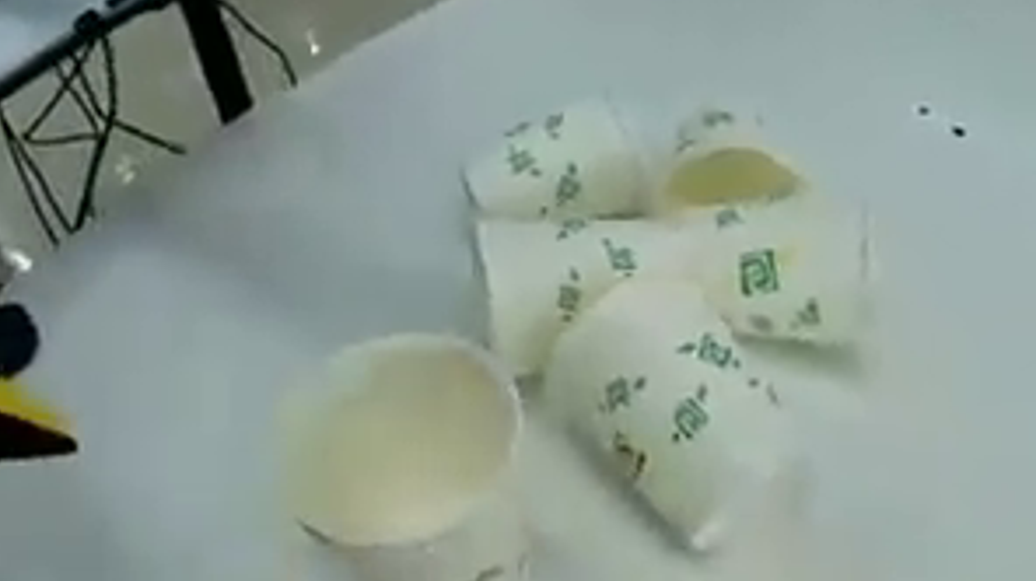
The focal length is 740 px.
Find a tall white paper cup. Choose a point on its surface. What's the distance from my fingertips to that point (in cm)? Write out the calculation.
Where the fingertips would meet: at (623, 555), depth: about 12.8 cm
Tall white paper cup: at (782, 264), depth: about 28.9 cm
Forward = object depth - fingertip depth = 28.9 - 12.8 = 16.1 cm
Right of the fingertips: about 7.8 cm
Down from the fingertips: about -5.2 cm
Total distance = sqrt(forward^2 + right^2 + down^2) = sqrt(16.1^2 + 7.8^2 + (-5.2)^2) = 18.6 cm
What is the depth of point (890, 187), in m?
0.410
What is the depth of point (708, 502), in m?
0.227
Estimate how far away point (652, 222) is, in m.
0.314
